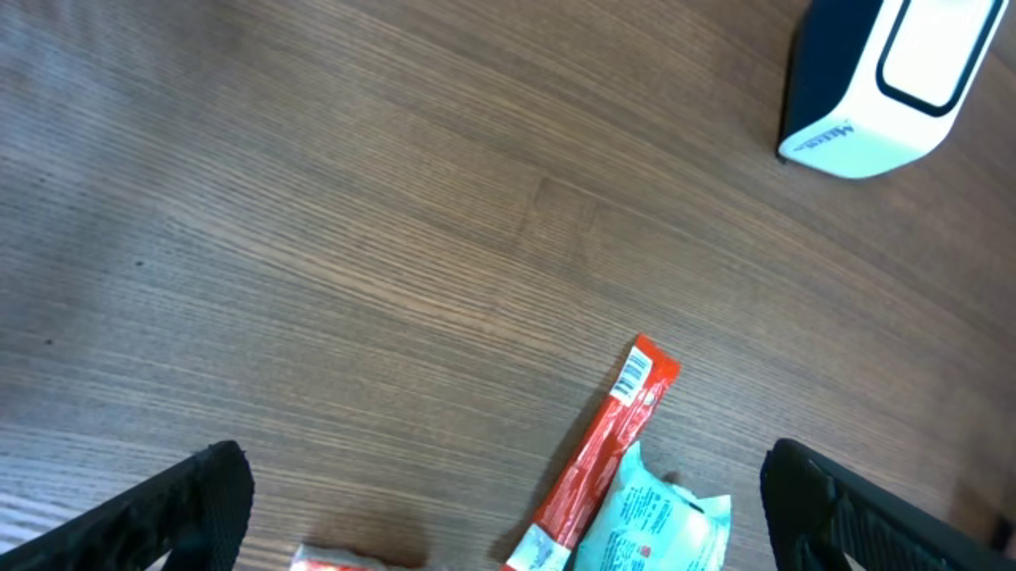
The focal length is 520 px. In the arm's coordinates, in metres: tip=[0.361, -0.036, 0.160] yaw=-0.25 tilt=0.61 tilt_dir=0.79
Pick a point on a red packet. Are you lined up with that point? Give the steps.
Red packet: at (565, 513)
Going straight down, the gripper lands at: (390, 372)
Gap right in the picture ≈ 0.098 m
Gap up in the picture ≈ -0.081 m
Picture right, in the arm's axes = (cos(yaw), sin(yaw)) = (cos(-0.25), sin(-0.25)) = (0.969, -0.247)
Picture up, in the arm's axes = (-sin(yaw), cos(yaw)) = (0.247, 0.969)
Move = gap right * picture right + gap up * picture up = 0.098 * (0.969, -0.247) + (-0.081) * (0.247, 0.969) = (0.075, -0.103) m
New position = tip + move = (0.361, -0.036) + (0.075, -0.103) = (0.436, -0.139) m
Distance to move = sqrt(0.075^2 + (-0.103)^2) = 0.127 m
Lined up (within 0.02 m)? 0.127 >= 0.02, so no
